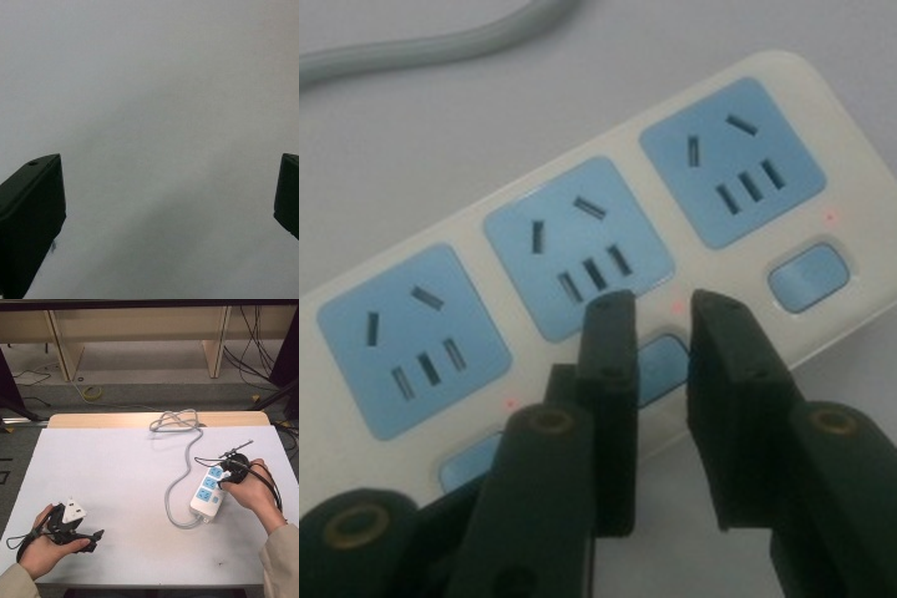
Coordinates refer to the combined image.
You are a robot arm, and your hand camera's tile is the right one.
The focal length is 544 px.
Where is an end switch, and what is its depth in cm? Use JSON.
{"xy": [809, 273], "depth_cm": 12.4}
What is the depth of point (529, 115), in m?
0.165
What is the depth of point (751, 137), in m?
0.131
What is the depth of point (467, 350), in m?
0.120
